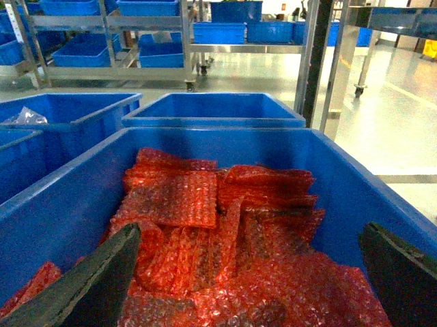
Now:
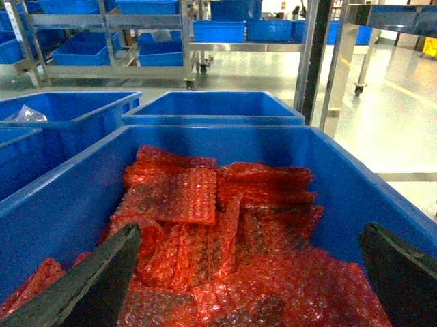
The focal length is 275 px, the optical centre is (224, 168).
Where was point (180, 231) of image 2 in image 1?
[180, 235]
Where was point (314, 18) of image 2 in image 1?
[315, 20]
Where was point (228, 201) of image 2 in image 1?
[228, 205]
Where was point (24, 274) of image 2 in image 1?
[23, 278]
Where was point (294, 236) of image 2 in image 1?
[295, 239]
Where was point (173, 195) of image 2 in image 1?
[173, 198]
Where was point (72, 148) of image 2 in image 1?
[73, 151]
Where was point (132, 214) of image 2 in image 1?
[132, 217]
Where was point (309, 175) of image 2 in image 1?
[310, 178]
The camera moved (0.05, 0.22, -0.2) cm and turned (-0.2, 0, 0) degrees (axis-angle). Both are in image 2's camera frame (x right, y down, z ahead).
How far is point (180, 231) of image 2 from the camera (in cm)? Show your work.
Same point in image 1: (180, 235)
Lens distortion: small
Without the rotation = (180, 235) rotated by (0.2, 0, 0) degrees = (180, 234)
Parallax in y = 234 − 231 = 3 px, too small to triangulate
Depth ≈ 32.6 cm
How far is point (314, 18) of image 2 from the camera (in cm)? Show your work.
Same point in image 1: (315, 20)
Lens distortion: small
Without the rotation = (315, 20) rotated by (0.2, 0, 0) degrees = (315, 19)
Parallax in x = 315 − 314 = 1 px, too small to triangulate
Depth ≈ 67.0 cm
